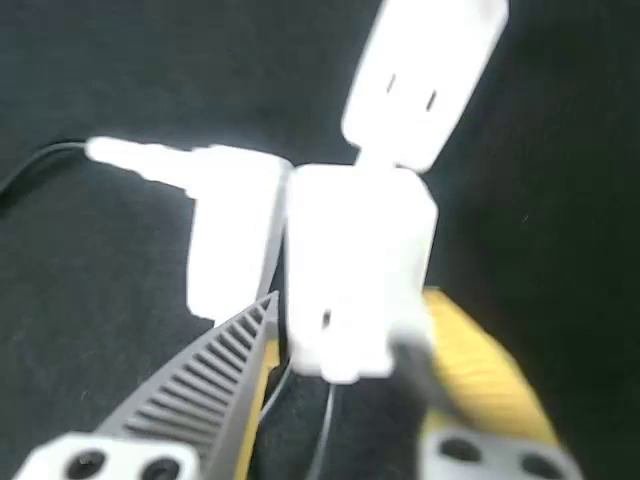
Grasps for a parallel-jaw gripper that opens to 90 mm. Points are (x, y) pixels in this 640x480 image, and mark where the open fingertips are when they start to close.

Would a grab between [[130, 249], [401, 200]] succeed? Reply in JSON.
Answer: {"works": false, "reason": "blocked"}

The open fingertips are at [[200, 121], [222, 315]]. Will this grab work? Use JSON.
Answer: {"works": true}

